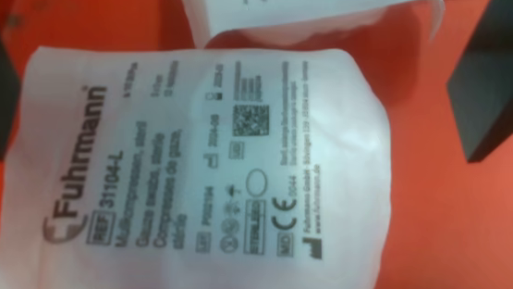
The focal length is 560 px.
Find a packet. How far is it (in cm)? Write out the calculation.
Location: (210, 180)
Endpoints: (6, 169), (390, 189)
Size in pixels = sqrt((390 - 6)^2 + (189 - 169)^2) = 385 px
Actual size ≈ 8.6 cm
Distance from the camera = focal length * actual size / size in pixels = 560 * 8.6 / 385 = 12.5 cm
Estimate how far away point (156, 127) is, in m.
0.13
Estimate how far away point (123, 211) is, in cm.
11.9
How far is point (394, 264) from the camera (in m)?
0.14
